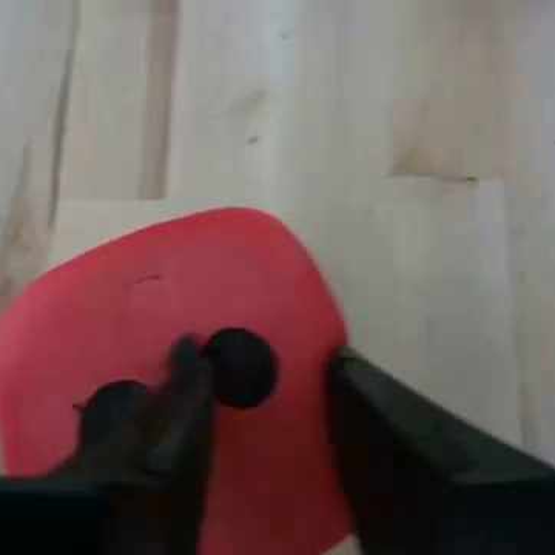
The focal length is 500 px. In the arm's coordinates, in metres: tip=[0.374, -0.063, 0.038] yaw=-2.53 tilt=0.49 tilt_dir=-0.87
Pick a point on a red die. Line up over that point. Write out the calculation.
Red die: at (162, 346)
Going straight down, the gripper lands at: (271, 369)
Gap right in the picture ≈ -0.023 m
Gap up in the picture ≈ 0.005 m
Picture right, in the arm's axes = (cos(yaw), sin(yaw)) = (cos(-2.53), sin(-2.53)) = (-0.819, -0.574)
Picture up, in the arm's axes = (-sin(yaw), cos(yaw)) = (0.574, -0.819)
Move = gap right × picture right + gap up × picture up = -0.023 × (-0.819, -0.574) + 0.005 × (0.574, -0.819) = (0.022, 0.009) m
Goal = tip + move = (0.374, -0.063) + (0.022, 0.009) = (0.396, -0.054) m
Length of the move = √(0.022² + 0.009²) = 0.024 m
Already lined up (within 0.02 m)? 0.024 ≥ 0.02, so no
